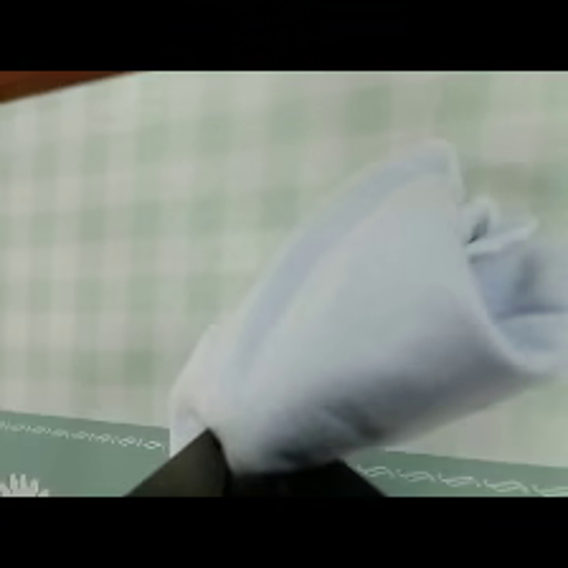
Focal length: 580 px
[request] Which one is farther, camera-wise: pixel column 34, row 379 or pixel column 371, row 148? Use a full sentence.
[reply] Of pixel column 34, row 379 and pixel column 371, row 148, the one farther from the camera is pixel column 34, row 379.
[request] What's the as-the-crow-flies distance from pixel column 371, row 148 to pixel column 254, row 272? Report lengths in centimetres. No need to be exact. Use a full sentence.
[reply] Between pixel column 371, row 148 and pixel column 254, row 272, the distance is 16cm.
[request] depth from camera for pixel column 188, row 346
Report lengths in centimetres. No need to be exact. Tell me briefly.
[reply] Measured from the camera, pixel column 188, row 346 is 61cm away.
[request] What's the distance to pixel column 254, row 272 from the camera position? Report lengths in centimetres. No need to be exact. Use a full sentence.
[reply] Along the camera's viewing axis, pixel column 254, row 272 is 57cm out.
